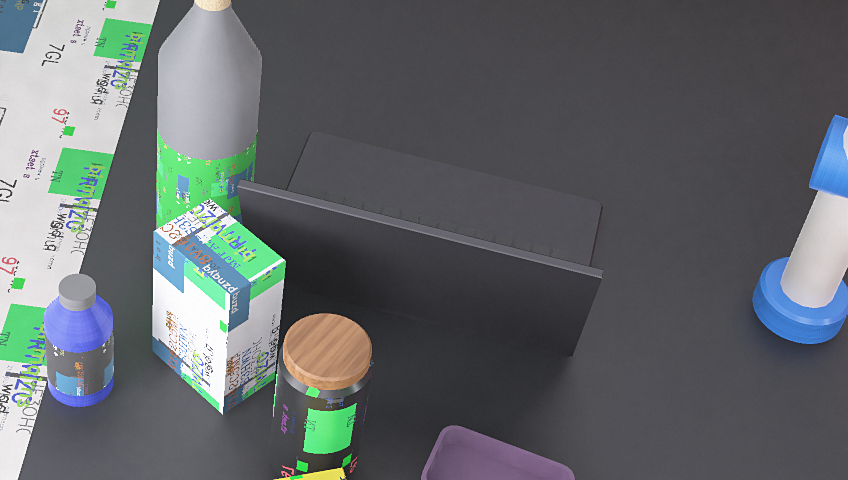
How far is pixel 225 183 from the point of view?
55.10 inches

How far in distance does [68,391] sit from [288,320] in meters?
0.218

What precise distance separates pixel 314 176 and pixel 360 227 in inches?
10.70

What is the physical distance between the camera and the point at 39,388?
218.7 centimetres

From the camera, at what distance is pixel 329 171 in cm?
159.1

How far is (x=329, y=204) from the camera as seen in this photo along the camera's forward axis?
4.288 ft

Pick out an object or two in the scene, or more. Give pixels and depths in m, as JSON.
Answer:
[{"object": "jar", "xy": [320, 396], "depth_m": 1.238}]

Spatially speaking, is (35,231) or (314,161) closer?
(314,161)

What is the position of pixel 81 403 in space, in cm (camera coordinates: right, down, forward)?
(-29.5, 14.1, 136.1)

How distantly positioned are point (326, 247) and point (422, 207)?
0.699ft

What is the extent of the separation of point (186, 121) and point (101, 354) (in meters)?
0.209

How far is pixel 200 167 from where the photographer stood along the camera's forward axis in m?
1.379

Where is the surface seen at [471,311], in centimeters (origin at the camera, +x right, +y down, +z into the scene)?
(4.3, 6.5, 142.9)

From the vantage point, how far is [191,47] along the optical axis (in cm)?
130.9

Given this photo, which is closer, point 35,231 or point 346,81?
point 346,81

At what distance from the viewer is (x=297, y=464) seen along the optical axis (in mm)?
1305

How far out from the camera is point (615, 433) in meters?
1.419

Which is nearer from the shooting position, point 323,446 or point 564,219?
point 323,446
